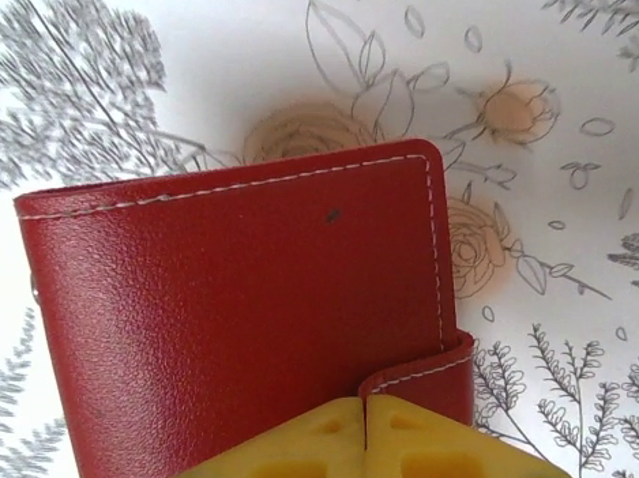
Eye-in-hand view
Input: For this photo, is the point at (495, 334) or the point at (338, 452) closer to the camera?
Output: The point at (338, 452)
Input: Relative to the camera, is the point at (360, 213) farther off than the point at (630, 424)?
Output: No
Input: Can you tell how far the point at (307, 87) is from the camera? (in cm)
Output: 13.5 centimeters
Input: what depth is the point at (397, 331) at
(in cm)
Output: 10.6 centimeters
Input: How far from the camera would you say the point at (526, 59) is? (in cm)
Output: 13.1 centimeters
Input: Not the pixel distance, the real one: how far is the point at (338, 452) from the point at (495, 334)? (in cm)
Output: 8.4 centimeters
